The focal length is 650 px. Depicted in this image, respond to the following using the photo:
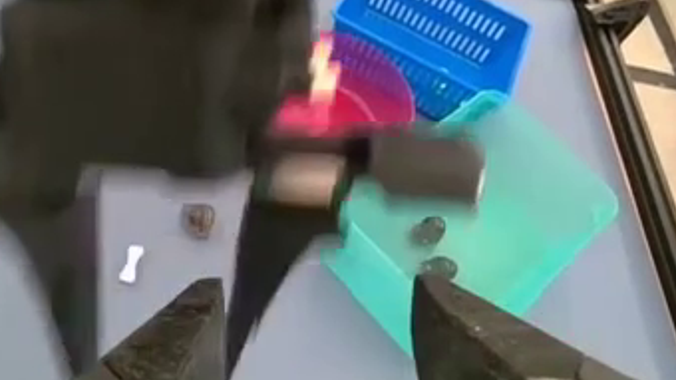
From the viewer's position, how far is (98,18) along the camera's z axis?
0.401 ft

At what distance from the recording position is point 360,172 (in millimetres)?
177

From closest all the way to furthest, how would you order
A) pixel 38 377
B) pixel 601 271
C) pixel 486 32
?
pixel 38 377, pixel 601 271, pixel 486 32

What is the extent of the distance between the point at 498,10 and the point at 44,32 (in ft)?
1.67

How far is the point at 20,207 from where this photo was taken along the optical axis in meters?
0.17

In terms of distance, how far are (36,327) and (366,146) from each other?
273 millimetres

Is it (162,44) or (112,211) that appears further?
(112,211)

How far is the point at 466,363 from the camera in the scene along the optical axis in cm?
8.5

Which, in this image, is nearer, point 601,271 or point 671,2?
point 601,271

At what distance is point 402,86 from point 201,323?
0.44 metres

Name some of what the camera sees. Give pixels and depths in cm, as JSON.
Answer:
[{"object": "white bone", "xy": [134, 267], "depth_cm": 39.4}]

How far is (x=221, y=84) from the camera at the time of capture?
0.13 metres

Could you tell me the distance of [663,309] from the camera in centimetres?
52.4

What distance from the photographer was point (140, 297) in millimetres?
387

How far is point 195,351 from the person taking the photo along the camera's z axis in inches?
3.05

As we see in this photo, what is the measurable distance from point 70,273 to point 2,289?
0.712ft

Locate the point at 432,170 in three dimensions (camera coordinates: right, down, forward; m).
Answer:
(0.024, -0.005, 0.175)

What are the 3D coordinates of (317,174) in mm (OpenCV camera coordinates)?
(-6, -4, 182)
